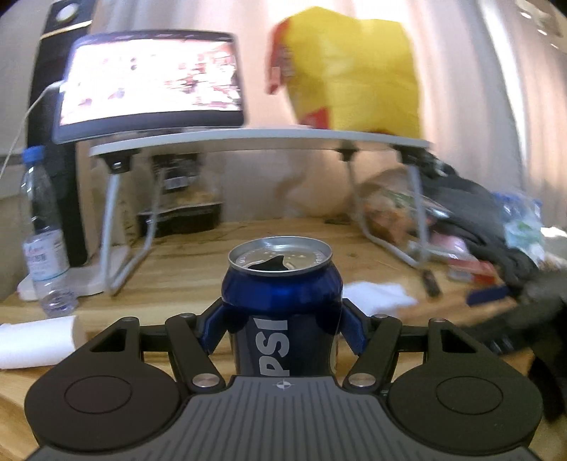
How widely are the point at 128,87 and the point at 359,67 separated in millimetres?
307

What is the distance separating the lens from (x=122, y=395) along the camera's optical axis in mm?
48

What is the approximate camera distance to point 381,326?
8.9 cm

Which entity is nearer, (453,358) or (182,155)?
(453,358)

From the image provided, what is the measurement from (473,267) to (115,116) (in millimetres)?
543

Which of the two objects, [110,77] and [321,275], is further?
[110,77]

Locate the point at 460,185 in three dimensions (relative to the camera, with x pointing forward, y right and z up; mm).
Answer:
(613, 495, 153)

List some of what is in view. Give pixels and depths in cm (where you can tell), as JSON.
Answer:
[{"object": "opened blue Pepsi can", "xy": [282, 301], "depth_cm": 10.4}, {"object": "water bottle", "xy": [44, 234]}, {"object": "yellow bag", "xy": [354, 71], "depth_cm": 30.6}, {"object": "tissue", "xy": [379, 296], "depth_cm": 26.3}, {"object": "laptop", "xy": [152, 82], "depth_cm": 25.6}]

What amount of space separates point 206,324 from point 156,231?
0.592 m

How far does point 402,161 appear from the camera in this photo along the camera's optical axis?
340 millimetres

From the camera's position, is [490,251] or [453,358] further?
[490,251]

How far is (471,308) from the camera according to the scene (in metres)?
0.277

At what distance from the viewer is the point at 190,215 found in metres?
0.650

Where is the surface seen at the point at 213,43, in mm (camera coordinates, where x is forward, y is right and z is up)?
(296, -101, 284)

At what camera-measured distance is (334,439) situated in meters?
0.041

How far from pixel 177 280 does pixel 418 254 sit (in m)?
0.423

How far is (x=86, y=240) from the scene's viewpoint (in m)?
0.356

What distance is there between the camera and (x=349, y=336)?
0.107 metres
